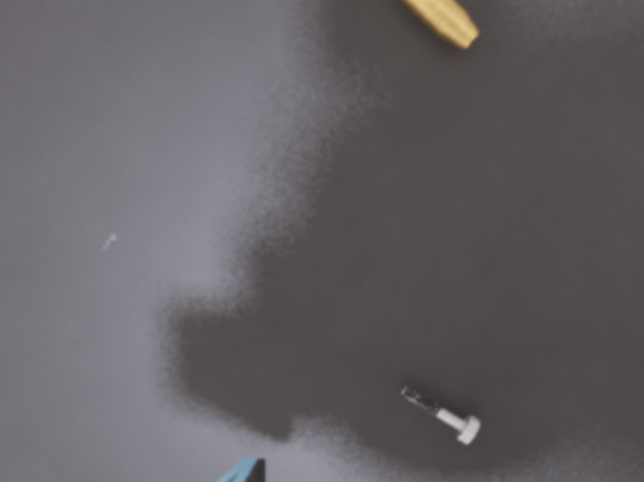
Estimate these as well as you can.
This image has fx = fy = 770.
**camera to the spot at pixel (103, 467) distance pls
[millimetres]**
209

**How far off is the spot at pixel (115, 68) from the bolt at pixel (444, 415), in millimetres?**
122

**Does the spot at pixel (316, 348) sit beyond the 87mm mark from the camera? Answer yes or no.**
yes

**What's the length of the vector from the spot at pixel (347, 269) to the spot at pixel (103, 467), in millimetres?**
84

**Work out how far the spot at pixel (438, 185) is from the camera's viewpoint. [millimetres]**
198

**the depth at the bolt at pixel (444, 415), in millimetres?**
196

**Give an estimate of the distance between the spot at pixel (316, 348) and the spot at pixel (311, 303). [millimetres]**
12

